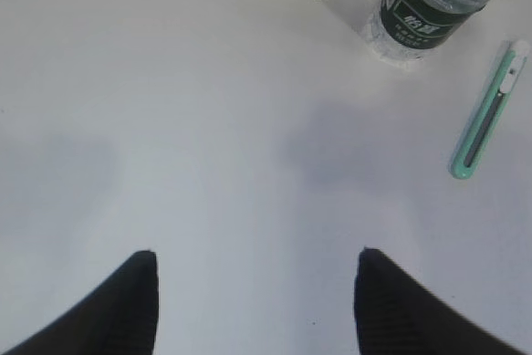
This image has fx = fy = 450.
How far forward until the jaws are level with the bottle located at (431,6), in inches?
8.2in more.
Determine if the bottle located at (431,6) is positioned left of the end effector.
no
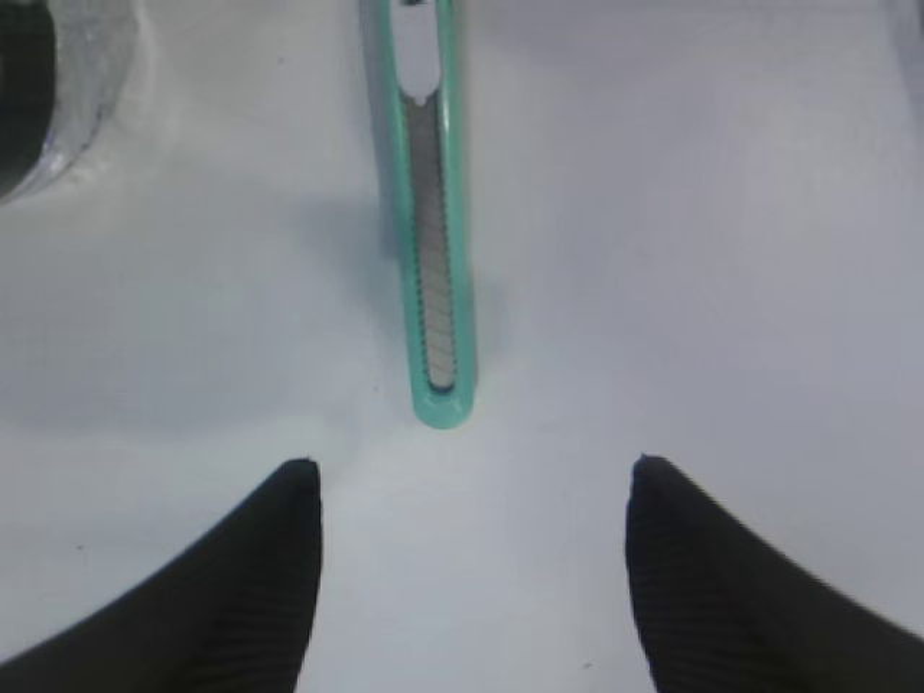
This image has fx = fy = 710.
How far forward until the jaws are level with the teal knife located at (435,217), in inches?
2.0in more.
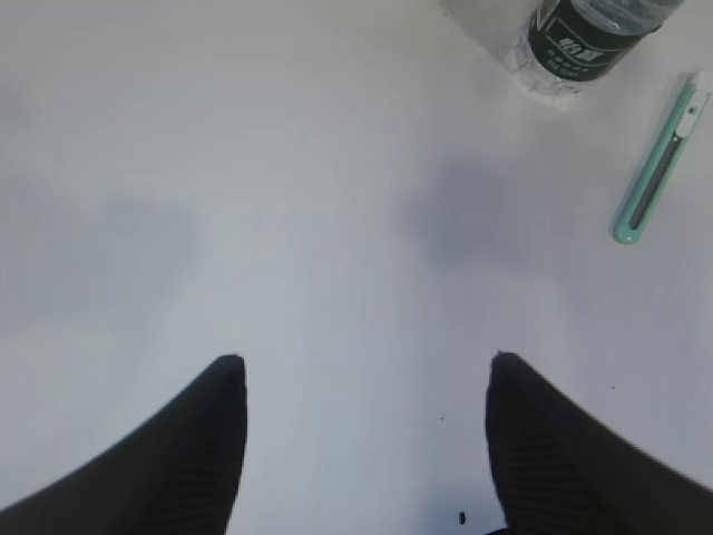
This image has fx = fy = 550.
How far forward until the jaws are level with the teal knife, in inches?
9.8in more.
